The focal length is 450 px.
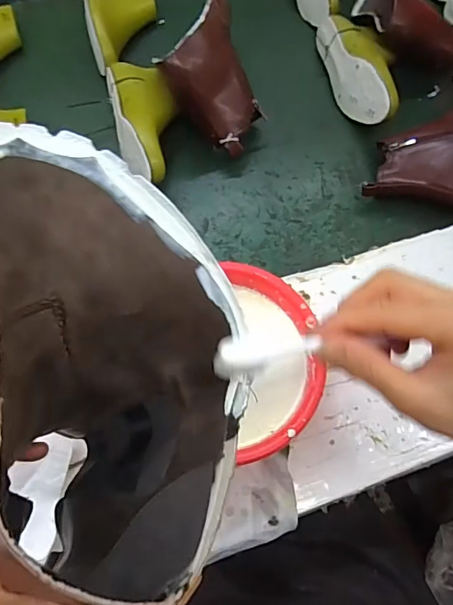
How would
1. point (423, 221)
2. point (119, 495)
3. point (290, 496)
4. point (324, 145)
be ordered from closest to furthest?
point (119, 495), point (290, 496), point (423, 221), point (324, 145)

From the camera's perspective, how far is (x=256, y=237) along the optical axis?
23.68 inches

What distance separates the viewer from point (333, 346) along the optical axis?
0.843 ft

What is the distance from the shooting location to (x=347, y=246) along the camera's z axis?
59.9 centimetres

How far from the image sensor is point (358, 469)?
17.95 inches

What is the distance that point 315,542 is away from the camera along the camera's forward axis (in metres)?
0.489

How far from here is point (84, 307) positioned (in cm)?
23.8

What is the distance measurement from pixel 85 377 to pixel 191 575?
0.372 ft

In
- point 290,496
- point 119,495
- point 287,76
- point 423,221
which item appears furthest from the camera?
point 287,76

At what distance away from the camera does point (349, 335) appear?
0.855 feet

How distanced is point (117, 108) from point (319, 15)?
15.28 inches

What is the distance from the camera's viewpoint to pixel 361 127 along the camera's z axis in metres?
0.694

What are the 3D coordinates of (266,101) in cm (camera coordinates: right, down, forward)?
(6.5, -32.6, 73.3)

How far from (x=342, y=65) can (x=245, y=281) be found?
1.466 ft

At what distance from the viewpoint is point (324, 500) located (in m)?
0.437

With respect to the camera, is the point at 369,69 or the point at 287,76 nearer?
the point at 369,69

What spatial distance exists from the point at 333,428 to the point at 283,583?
0.523 feet

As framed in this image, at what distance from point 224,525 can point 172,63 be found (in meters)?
0.538

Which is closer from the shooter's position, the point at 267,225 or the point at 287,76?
the point at 267,225

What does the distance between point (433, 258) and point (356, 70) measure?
31.7 centimetres

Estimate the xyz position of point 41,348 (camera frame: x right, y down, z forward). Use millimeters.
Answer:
(-93, 23, 226)

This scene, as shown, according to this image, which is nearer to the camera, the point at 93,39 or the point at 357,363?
the point at 357,363

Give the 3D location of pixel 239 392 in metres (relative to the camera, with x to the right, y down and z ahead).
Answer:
(0.007, 0.049, 0.248)
